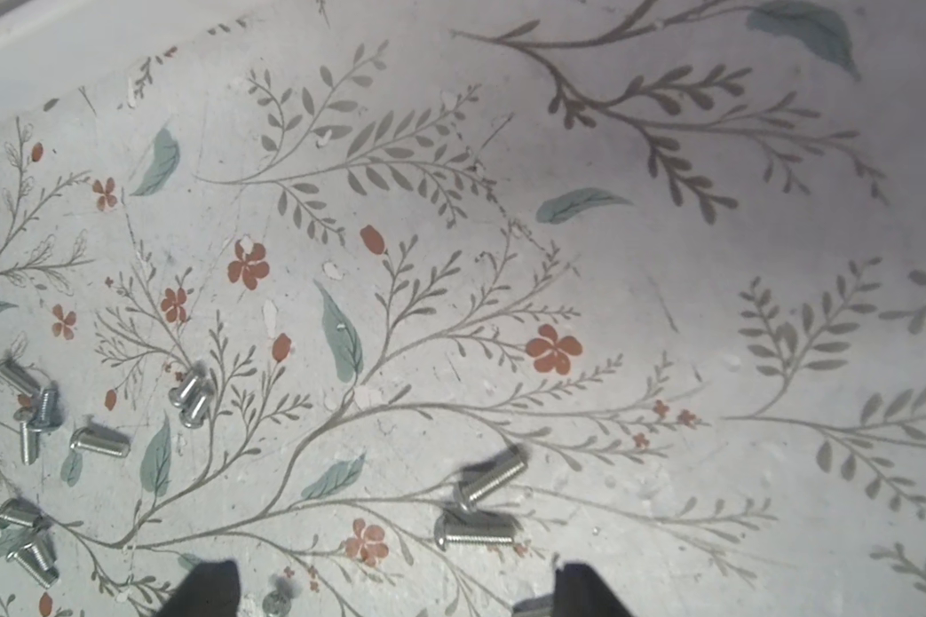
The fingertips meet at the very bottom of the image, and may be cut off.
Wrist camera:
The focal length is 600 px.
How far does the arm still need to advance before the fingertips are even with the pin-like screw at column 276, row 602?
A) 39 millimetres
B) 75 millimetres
B
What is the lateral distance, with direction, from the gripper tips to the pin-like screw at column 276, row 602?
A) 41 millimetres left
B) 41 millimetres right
A
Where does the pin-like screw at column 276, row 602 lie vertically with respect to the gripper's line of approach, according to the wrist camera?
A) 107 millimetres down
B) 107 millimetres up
A
